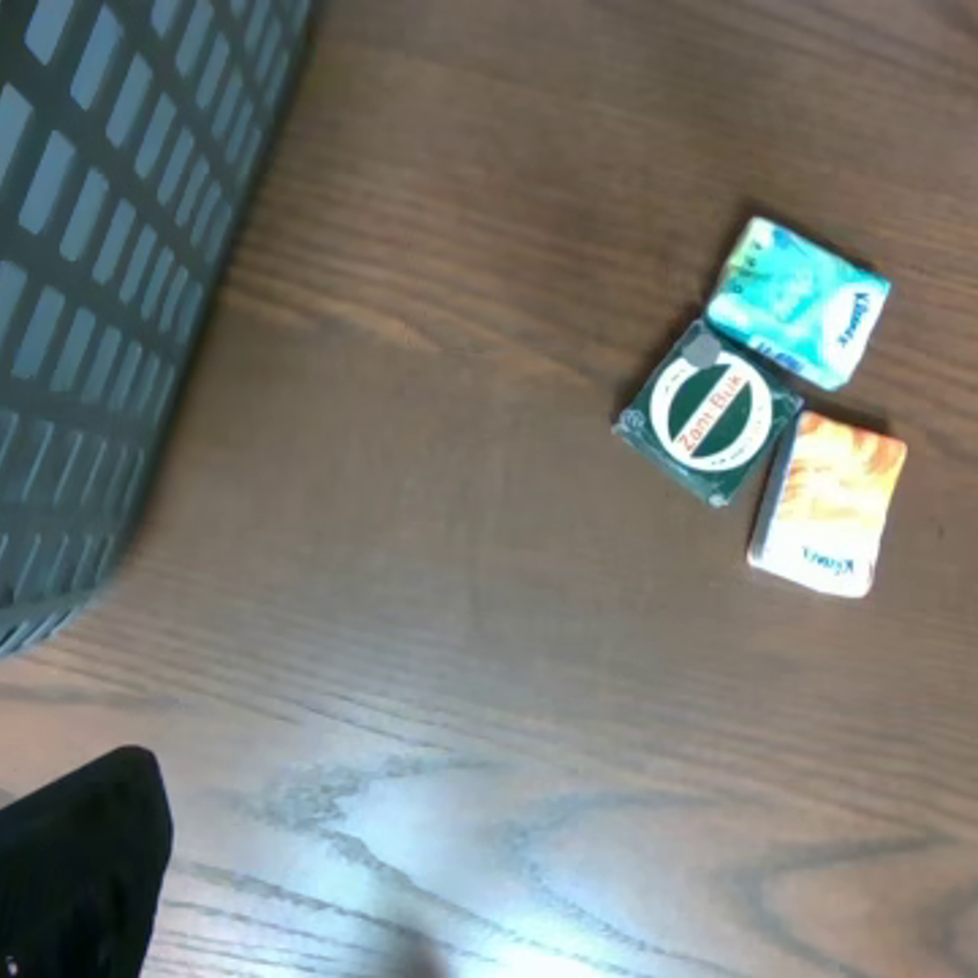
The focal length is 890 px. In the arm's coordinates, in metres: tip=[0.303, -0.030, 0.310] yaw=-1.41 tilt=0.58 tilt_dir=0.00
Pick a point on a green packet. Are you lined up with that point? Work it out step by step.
Green packet: pixel (707, 417)
Going straight down, the gripper lands at: (511, 638)
Gap right in the picture ≈ 0.085 m
Gap up in the picture ≈ 0.101 m
Picture right, in the arm's axes = (cos(yaw), sin(yaw)) = (cos(-1.41), sin(-1.41)) = (0.160, -0.987)
Picture up, in the arm's axes = (-sin(yaw), cos(yaw)) = (0.987, 0.160)
Move = gap right · picture right + gap up · picture up = 0.085 · (0.160, -0.987) + 0.101 · (0.987, 0.160) = (0.113, -0.068) m
New position = tip + move = (0.303, -0.030) + (0.113, -0.068) = (0.416, -0.098) m
Distance to move = √(0.113² + (-0.068)²) = 0.132 m
Lined up (within 0.02 m)? 0.132 ≥ 0.02, so no
